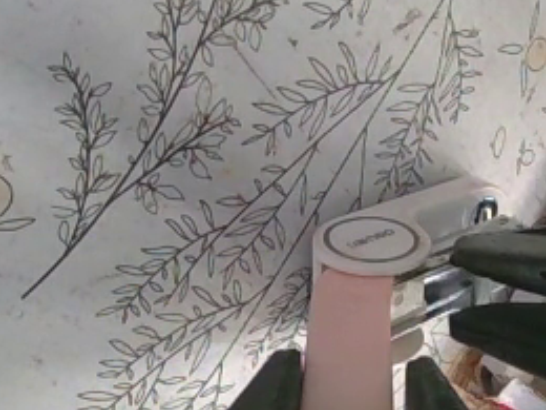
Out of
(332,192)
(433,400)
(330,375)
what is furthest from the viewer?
(332,192)

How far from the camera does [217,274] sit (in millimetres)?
176

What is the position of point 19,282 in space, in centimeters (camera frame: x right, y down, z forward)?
(-4.5, 1.4, 15.2)

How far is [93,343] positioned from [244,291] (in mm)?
35

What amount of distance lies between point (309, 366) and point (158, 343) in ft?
0.138

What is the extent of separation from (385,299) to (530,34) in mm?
94

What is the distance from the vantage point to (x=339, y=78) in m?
0.181

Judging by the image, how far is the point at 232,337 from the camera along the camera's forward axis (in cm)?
18.2

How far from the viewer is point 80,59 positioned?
148 mm

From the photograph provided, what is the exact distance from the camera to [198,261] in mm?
173

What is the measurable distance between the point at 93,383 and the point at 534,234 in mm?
94

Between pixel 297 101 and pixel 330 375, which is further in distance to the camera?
pixel 297 101

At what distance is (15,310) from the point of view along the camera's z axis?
0.503ft

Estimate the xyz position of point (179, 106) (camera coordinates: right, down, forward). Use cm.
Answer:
(-1.7, -1.9, 16.1)

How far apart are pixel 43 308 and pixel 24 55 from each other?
0.046 metres

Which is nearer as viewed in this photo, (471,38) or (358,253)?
(358,253)

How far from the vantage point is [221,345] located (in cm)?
18.2

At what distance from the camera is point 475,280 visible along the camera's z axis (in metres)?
0.184

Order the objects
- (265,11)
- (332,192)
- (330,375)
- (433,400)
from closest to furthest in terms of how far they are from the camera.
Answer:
(433,400), (330,375), (265,11), (332,192)

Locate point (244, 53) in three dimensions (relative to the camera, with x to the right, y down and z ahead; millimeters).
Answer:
(-5, -30, 166)

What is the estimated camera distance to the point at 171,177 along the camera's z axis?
16.4cm

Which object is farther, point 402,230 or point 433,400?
point 402,230

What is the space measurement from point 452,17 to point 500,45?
0.78 inches
